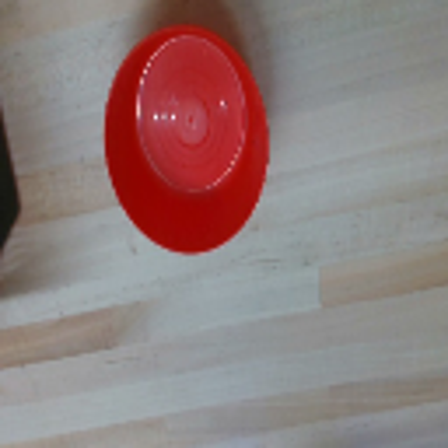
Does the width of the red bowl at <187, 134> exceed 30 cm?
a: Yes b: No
b
